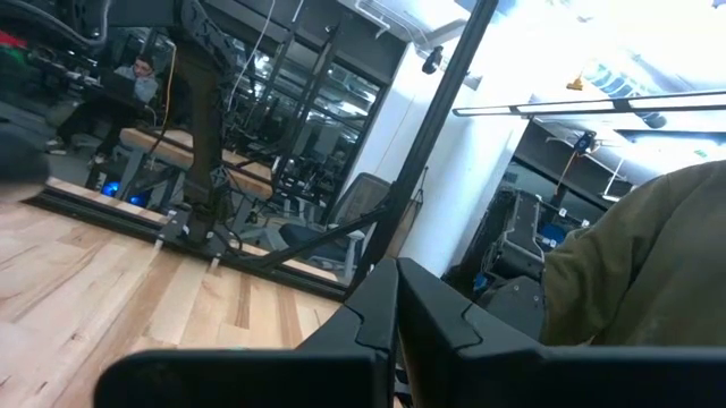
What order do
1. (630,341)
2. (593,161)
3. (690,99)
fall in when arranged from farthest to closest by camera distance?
(593,161), (690,99), (630,341)

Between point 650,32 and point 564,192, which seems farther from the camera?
point 564,192

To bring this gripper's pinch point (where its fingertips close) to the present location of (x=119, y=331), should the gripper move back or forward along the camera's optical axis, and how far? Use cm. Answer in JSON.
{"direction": "forward", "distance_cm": 32.0}

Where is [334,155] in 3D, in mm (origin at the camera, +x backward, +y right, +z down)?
(-3665, -314, -517)

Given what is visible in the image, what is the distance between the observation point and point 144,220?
0.732 m

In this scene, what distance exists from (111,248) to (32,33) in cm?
37.9

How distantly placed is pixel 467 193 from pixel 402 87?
4.250ft

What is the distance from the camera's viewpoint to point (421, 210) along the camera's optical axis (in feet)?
12.759

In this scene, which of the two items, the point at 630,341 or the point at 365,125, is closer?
the point at 630,341

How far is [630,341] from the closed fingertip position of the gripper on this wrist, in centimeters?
47.2

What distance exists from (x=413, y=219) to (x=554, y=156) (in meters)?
1.894

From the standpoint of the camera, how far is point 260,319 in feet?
1.961

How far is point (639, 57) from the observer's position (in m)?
2.879

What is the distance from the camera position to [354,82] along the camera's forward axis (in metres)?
3.741

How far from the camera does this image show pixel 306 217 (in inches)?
112.79

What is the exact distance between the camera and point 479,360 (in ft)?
0.167

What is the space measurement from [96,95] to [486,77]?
380.6cm

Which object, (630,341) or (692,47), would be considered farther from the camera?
(692,47)

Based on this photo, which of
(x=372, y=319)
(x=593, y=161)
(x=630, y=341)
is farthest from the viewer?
(x=593, y=161)

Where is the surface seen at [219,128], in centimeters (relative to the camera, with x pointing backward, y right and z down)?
(-62.2, -24.8, -13.5)

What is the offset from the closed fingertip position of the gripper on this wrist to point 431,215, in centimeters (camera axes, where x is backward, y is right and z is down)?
(-376.7, 68.5, 6.7)

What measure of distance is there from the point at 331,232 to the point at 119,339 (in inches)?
18.12

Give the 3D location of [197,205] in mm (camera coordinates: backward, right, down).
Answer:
(-701, -321, -4)

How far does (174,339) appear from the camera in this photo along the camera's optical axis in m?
0.458

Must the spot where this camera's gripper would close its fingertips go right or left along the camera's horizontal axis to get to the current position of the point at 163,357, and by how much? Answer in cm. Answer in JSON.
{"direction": "left", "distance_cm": 2.9}

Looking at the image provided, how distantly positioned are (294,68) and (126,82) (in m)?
1.569

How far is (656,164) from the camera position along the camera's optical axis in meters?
3.962
